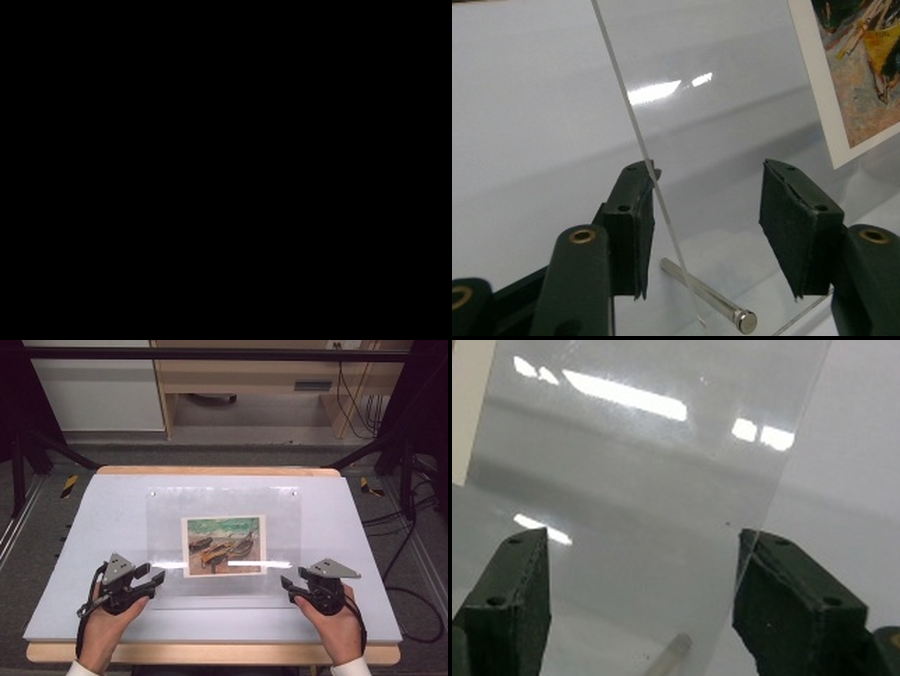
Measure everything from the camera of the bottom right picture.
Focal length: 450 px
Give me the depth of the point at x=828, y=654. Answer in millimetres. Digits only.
77
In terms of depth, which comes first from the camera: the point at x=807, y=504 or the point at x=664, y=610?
point at x=664, y=610
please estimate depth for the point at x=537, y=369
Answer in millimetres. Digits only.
268
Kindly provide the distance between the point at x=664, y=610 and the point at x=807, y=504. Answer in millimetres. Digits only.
83
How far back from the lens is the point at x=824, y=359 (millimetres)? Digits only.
286
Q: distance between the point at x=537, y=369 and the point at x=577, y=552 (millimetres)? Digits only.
138
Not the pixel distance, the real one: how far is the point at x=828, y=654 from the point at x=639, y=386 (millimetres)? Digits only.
210
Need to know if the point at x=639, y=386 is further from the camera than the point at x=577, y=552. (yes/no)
yes
